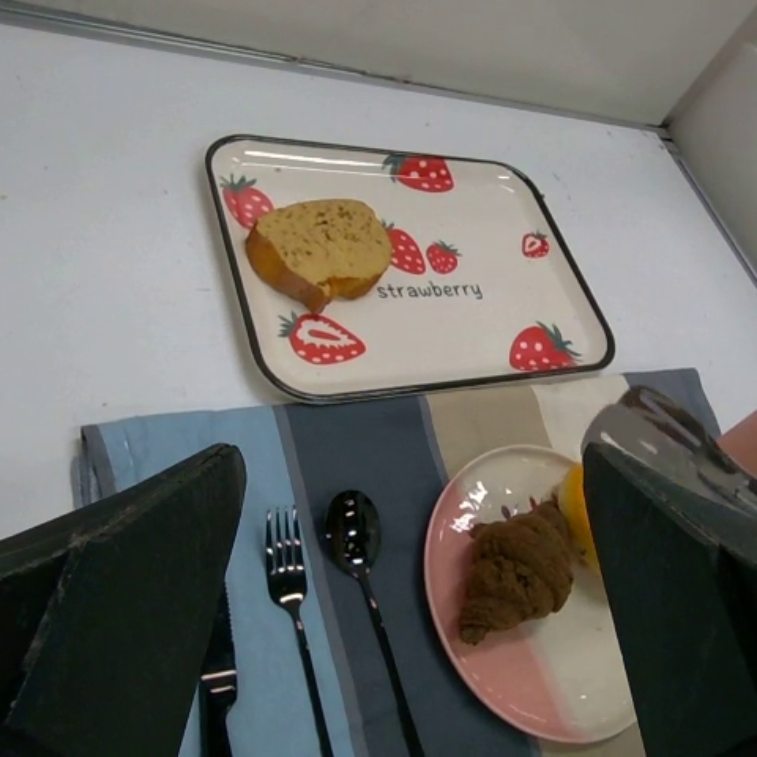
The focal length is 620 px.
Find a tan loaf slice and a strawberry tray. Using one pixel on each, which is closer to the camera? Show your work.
Tan loaf slice: pixel (322, 251), depth ≈ 49.0 cm
Strawberry tray: pixel (483, 300), depth ≈ 57.5 cm
Comparison: 49.0 < 57.5
Closer to the camera: tan loaf slice
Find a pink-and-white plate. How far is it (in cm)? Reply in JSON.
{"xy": [549, 674], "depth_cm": 41.3}
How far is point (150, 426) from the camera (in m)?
0.379
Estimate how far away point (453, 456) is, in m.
0.472
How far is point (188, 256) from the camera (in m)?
0.465
